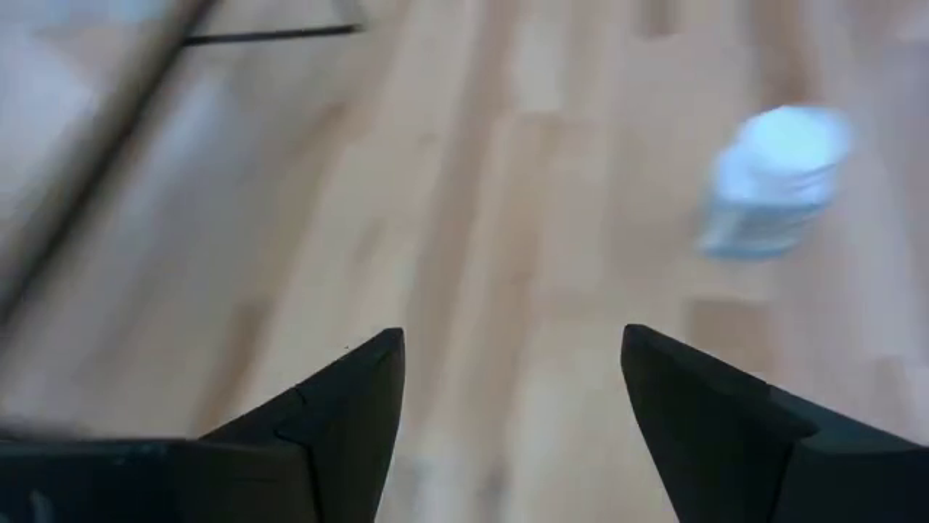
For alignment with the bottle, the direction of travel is right.
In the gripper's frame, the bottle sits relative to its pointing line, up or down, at 0.013 meters up.
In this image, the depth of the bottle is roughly 0.222 meters.
